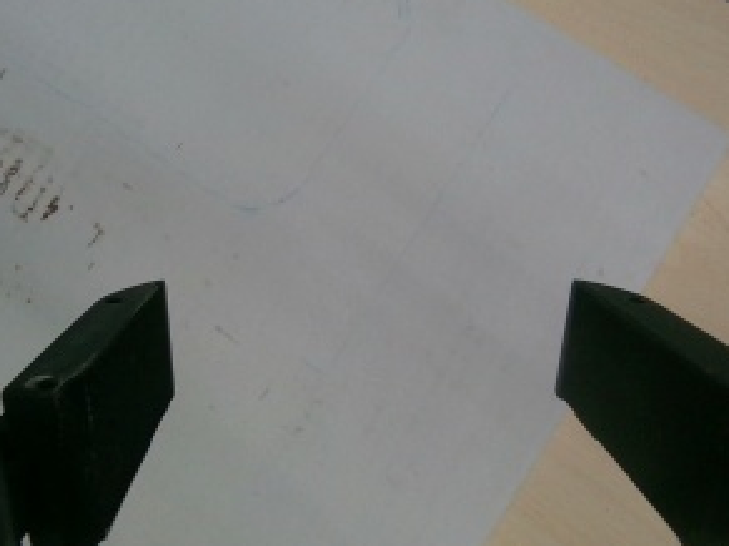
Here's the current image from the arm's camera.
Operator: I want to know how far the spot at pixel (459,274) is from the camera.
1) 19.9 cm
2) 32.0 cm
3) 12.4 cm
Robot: 2
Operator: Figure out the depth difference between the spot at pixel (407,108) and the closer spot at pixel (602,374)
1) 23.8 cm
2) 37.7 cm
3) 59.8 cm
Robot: 1
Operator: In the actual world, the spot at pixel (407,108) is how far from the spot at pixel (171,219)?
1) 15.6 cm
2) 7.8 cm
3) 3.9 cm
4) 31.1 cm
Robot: 1
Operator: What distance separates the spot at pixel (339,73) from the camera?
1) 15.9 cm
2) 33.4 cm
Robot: 2
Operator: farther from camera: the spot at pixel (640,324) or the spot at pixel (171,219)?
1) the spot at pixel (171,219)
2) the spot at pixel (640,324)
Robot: 1
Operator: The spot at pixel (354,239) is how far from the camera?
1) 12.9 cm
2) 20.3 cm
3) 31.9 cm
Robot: 3
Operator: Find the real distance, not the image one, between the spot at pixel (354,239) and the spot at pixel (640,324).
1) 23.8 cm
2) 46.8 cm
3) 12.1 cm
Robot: 1
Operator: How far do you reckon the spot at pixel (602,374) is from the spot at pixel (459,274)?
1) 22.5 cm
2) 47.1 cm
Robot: 1
